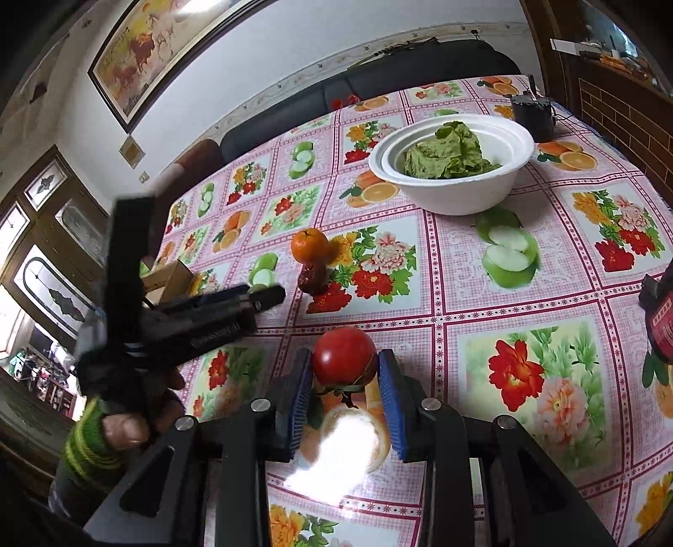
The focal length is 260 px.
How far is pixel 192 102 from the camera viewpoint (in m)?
1.300

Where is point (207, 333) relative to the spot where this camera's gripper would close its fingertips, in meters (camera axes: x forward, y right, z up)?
(0.002, -0.078, 0.012)

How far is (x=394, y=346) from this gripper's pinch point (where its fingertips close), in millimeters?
52

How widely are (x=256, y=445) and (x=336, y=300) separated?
16.1 centimetres

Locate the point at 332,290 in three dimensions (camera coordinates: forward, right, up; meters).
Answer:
(0.225, -0.010, -0.001)

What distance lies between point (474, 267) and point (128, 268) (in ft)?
0.740

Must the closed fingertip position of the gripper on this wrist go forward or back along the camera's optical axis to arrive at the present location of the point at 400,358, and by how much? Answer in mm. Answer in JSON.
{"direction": "forward", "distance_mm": 33}

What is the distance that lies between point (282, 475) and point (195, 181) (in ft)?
5.914

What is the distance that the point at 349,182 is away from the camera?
32.1cm

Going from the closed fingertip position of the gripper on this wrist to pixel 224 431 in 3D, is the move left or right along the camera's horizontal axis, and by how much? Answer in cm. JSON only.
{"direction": "left", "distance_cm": 3.9}

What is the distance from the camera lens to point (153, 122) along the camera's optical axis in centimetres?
139.1

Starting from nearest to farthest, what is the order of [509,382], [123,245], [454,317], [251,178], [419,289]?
1. [123,245]
2. [509,382]
3. [454,317]
4. [419,289]
5. [251,178]

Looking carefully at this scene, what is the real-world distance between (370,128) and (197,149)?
67.59 inches

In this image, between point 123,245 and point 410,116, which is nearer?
point 123,245

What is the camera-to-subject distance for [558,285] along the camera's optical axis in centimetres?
13.2

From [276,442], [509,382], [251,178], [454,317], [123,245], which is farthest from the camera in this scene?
[251,178]

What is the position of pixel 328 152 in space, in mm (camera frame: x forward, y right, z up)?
(374, -23, 219)

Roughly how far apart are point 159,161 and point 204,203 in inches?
83.07

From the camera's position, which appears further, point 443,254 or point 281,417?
point 443,254

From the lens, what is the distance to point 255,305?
19.3cm

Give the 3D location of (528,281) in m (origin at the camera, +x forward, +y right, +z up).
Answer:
(0.147, 0.129, 0.006)

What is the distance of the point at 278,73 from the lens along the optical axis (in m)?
1.167

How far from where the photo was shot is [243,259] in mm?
323

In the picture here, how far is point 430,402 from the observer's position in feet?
0.260

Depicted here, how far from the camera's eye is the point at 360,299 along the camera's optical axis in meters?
0.205

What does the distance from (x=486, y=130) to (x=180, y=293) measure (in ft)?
1.491

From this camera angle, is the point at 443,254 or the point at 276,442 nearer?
the point at 276,442
